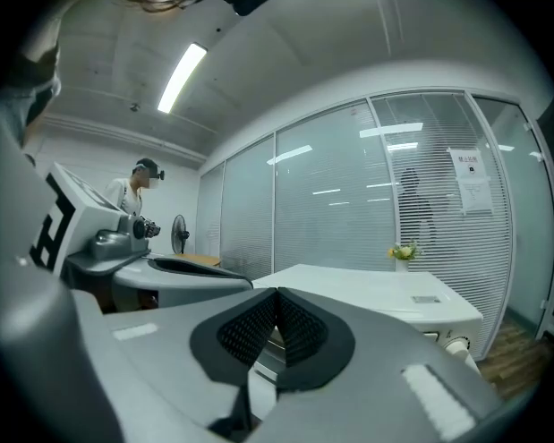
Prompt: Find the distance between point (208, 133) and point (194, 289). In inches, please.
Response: 142.6

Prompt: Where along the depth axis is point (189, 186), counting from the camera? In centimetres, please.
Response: 282.3

